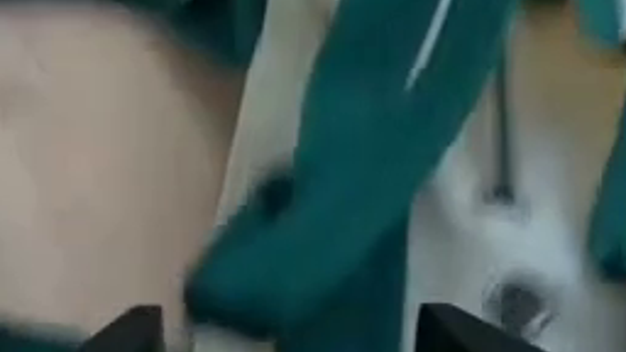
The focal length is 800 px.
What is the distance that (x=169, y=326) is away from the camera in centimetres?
16.4

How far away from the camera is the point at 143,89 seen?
19.7cm

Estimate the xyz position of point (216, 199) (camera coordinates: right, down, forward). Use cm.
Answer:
(-2.4, 0.6, 19.0)

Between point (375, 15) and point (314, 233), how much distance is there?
36 mm

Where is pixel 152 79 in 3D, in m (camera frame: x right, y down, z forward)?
(-0.041, -0.025, 0.200)

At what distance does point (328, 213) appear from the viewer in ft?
0.36

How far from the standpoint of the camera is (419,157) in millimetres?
115

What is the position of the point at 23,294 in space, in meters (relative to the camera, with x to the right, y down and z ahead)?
(-0.057, 0.023, 0.150)

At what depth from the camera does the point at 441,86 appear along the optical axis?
0.12 m

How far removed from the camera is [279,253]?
4.29 inches

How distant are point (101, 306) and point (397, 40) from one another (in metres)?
0.08

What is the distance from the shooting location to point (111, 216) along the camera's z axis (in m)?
0.17

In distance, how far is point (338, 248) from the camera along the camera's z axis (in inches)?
4.32

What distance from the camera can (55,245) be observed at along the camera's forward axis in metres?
0.16
